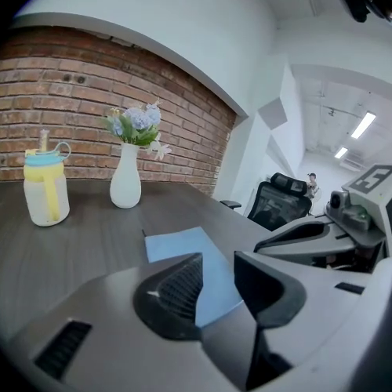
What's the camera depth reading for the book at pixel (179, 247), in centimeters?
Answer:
27.0
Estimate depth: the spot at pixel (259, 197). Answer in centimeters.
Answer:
106.2
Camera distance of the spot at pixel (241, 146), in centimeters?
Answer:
91.5
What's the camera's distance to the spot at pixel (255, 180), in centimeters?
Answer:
123.4
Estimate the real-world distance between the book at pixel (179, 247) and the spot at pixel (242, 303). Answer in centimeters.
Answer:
18.0
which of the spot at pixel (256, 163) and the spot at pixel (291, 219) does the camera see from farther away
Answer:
spot at pixel (256, 163)
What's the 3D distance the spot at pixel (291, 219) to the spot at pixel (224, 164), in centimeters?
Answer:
78.9
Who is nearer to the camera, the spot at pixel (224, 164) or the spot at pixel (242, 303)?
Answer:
spot at pixel (242, 303)
